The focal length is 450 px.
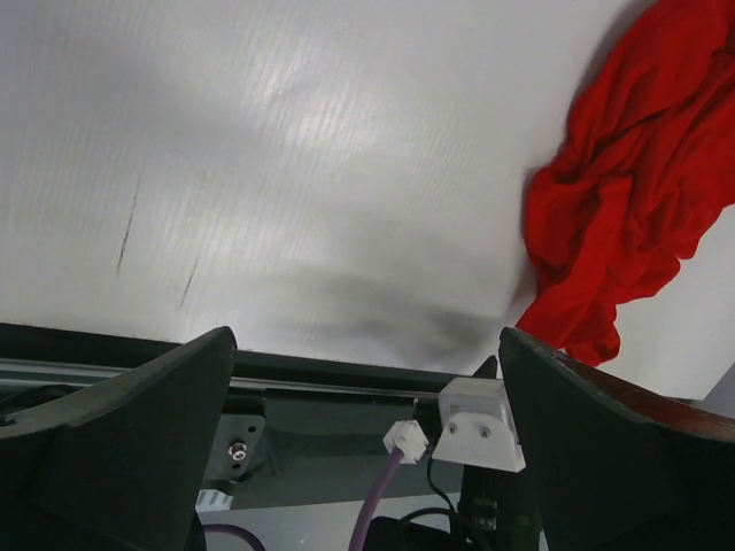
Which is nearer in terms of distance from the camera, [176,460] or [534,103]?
[176,460]

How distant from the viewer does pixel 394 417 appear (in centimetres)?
42.5

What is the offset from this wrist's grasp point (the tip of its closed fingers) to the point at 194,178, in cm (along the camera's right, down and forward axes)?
(-9.7, -7.5, 10.1)

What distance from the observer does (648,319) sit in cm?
54.1

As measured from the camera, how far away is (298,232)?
11.54 inches

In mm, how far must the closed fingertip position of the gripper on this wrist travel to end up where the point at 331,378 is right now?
235

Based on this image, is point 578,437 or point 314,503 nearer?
point 578,437

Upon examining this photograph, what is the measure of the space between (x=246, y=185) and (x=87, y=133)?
0.268ft

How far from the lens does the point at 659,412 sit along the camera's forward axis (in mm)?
76

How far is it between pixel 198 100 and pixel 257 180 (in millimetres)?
53

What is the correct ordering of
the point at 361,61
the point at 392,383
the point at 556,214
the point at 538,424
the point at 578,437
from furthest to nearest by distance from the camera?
the point at 392,383 > the point at 556,214 > the point at 361,61 > the point at 538,424 > the point at 578,437

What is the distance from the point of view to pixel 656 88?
0.30 meters

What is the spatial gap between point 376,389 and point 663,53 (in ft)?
1.09

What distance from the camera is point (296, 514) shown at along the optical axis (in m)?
0.43

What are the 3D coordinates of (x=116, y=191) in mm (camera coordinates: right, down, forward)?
(-135, -49, 238)

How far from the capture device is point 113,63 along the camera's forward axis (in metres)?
0.21

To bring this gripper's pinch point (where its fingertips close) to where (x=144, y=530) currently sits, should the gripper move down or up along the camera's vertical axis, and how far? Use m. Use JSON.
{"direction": "down", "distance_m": 0.033}

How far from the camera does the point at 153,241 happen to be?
25.8 cm

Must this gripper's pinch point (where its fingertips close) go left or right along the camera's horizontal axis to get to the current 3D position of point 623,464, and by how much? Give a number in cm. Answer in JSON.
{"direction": "right", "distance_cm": 4.5}

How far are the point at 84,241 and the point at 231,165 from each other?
89 mm

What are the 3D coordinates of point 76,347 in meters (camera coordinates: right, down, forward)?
(-0.179, 0.039, 0.271)

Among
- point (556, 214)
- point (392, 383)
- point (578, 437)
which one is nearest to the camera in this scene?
point (578, 437)

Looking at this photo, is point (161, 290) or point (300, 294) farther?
point (300, 294)

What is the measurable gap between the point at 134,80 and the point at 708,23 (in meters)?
0.36

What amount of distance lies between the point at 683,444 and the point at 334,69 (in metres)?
0.25

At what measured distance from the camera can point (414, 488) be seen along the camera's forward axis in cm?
49.7

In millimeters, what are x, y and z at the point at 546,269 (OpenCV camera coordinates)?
(151, -12, 386)
